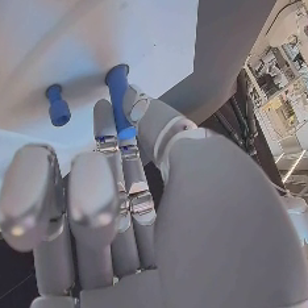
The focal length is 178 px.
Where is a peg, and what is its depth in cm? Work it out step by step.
Position in the image: (58, 104)
Edge pixels: (52, 84), (62, 125)
Apparent size = sqrt((62 - 52)**2 + (125 - 84)**2) = 42 px
Actual size ~ 2.4 cm
Depth = focal length * actual size / apparent size = 178 * 2.4 / 42 = 10.2 cm
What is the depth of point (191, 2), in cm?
11.9
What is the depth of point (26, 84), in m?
0.083
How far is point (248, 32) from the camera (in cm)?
23.1
